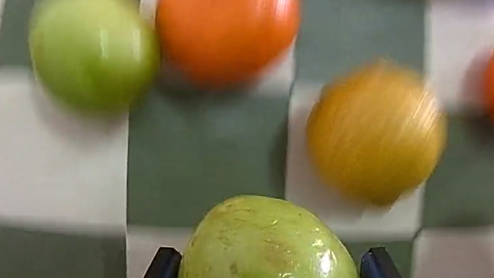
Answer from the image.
If each half of the frame held a separate inventory, which half's inventory, left or right, would be missing the yellow citrus seen at (x=376, y=134)? left
To slide the yellow citrus seen at (x=376, y=134) away from the centre of the photo, which side of it should I push, right or left? left
